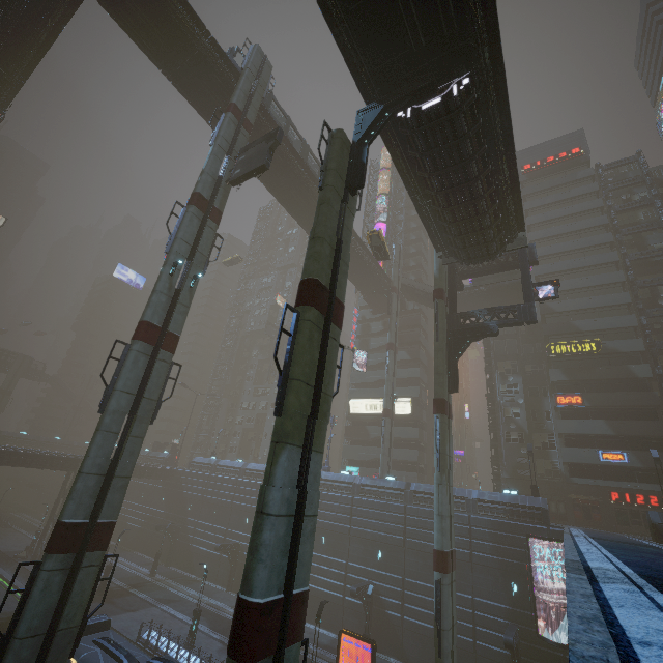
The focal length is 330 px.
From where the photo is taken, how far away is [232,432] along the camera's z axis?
228 feet

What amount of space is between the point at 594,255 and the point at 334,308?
152 feet

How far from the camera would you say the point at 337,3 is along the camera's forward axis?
1246 centimetres

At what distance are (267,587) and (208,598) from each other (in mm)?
38132

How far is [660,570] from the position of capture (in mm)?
7316

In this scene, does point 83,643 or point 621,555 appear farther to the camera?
point 83,643

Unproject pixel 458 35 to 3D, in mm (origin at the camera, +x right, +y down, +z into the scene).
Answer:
(4920, -11466, 12852)

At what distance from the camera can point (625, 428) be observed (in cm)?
3412

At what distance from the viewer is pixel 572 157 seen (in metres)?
49.6

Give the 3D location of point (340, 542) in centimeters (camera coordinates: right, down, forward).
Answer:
(93, 2228, 3503)

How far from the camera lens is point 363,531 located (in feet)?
112

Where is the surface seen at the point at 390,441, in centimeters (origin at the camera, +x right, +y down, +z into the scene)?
(712, 1342, 4031)

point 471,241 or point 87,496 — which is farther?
point 471,241

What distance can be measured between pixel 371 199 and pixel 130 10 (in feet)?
170

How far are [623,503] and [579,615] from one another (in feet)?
143

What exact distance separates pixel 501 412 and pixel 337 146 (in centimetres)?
3944

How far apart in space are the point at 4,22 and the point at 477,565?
56.3m

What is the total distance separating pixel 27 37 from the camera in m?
25.8

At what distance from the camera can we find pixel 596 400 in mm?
36312

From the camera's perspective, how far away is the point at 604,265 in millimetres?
41812

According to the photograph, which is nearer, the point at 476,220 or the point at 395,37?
the point at 395,37

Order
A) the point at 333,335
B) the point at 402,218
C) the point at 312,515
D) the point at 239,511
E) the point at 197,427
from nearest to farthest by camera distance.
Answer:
the point at 312,515 → the point at 333,335 → the point at 239,511 → the point at 402,218 → the point at 197,427

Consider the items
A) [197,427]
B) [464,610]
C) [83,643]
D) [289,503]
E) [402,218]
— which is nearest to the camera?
[289,503]
